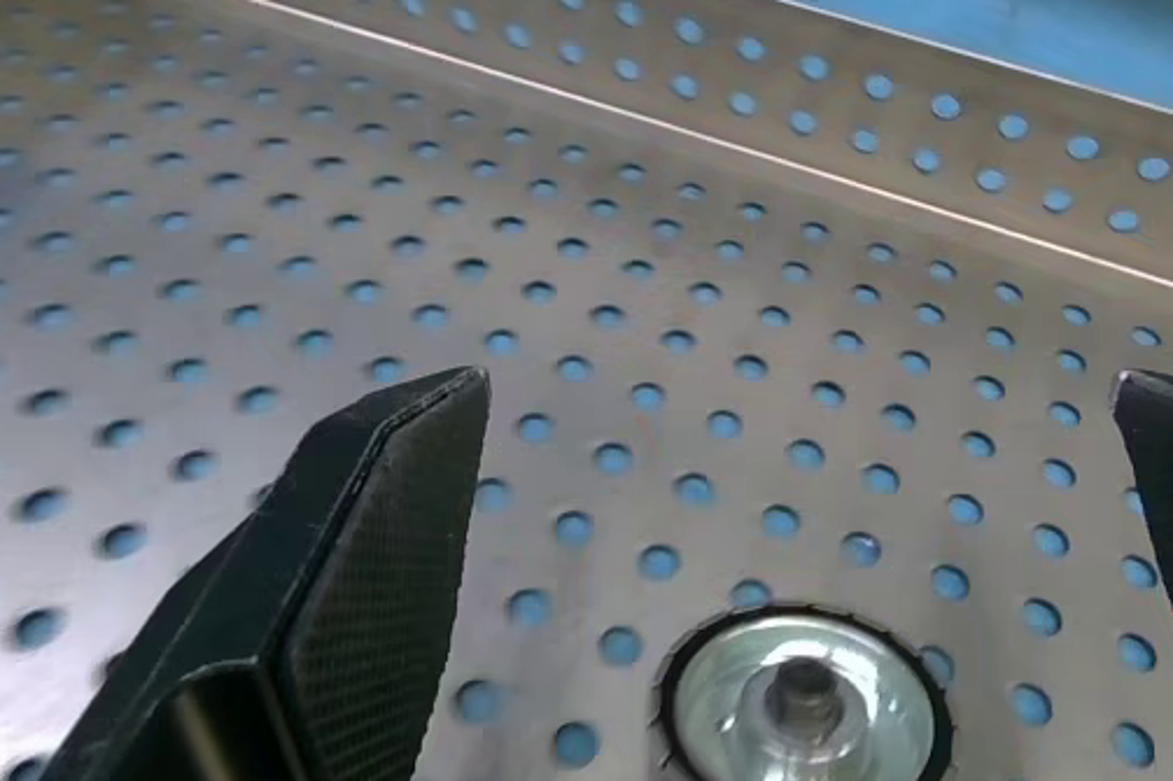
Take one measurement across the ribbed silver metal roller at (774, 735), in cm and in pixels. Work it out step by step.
Physical size ≈ 3.5 cm
Opposite edges: (651, 735), (954, 735)
Size in the image = 954 - 651 = 303 px
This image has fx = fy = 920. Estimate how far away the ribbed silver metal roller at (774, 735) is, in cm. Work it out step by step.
Depth = focal length * physical size / size in the image = 920 * 3.5 / 303 = 10.6 cm
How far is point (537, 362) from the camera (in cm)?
17.0
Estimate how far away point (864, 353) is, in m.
0.18
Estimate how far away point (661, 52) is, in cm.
22.0
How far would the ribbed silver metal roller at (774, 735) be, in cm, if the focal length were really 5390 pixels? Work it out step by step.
Depth = focal length * physical size / size in the image = 5390 * 3.5 / 303 = 62.3 cm
